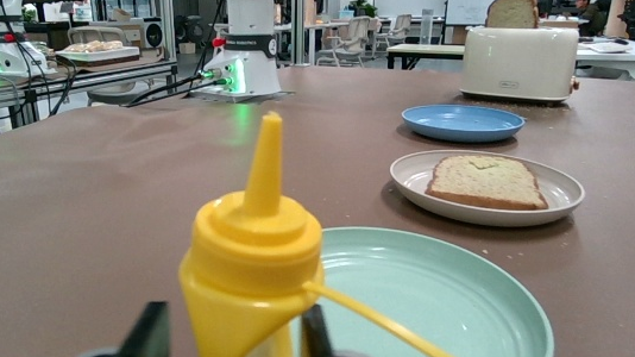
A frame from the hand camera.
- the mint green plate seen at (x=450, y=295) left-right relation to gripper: right
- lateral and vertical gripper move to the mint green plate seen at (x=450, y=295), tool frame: right by 144mm; down by 56mm
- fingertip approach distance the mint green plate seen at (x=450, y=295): 158mm
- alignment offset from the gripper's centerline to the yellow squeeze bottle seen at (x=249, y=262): right by 6mm; up by 40mm
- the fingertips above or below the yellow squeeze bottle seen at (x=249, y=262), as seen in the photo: below
